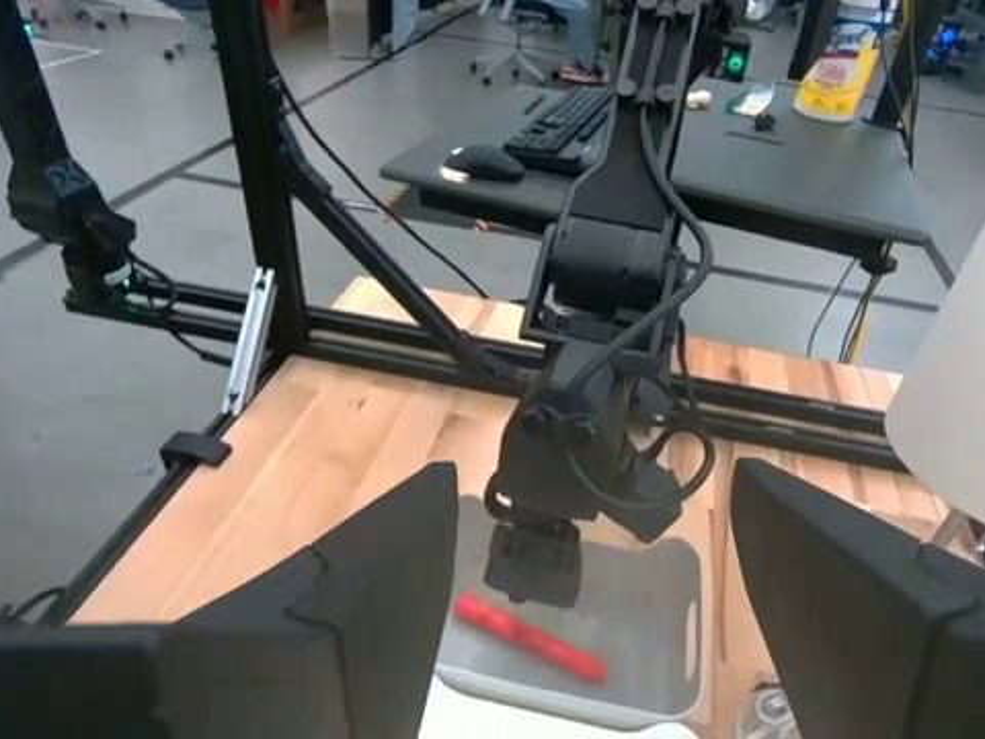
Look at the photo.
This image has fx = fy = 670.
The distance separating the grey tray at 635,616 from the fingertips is 42.8 cm.
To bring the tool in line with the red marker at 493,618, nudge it left.
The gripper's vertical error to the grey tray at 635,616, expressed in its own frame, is 29.1 cm down.
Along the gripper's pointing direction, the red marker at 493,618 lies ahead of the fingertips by 28.2 cm.
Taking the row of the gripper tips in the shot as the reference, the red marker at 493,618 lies below it.
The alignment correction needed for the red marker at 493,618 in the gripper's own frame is 4.1 cm to the left and 27.1 cm down.
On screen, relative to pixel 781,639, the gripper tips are higher.
